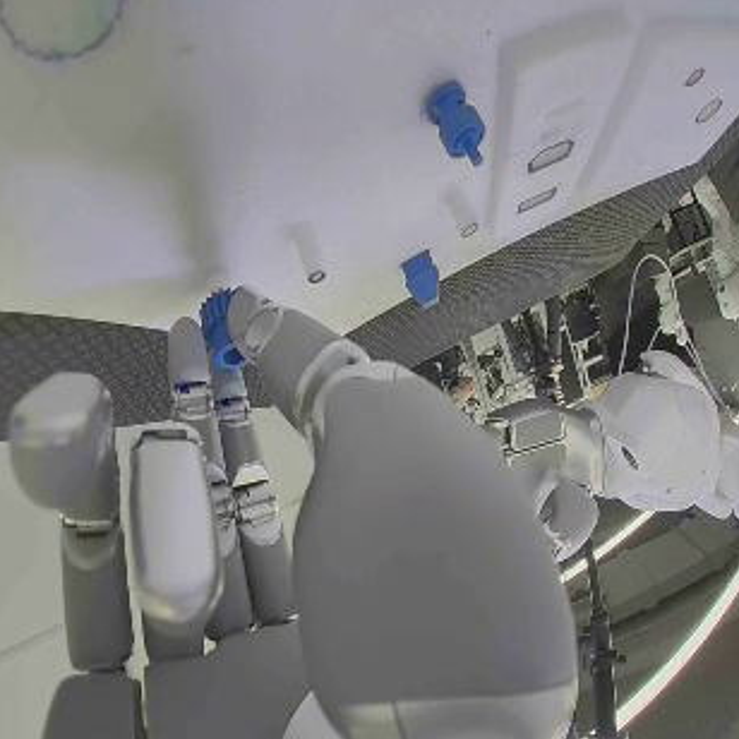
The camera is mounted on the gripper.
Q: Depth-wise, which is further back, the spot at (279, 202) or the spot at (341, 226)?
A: The spot at (341, 226), by depth.
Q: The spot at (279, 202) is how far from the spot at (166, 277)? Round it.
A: It's about 0.05 m.
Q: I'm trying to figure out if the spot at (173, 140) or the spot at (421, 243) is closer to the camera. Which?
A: The spot at (173, 140) is closer to the camera.
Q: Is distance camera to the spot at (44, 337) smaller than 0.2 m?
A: yes
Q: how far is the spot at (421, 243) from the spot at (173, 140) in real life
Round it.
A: It's about 0.15 m.
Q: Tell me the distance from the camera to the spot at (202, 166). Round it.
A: About 0.08 m.
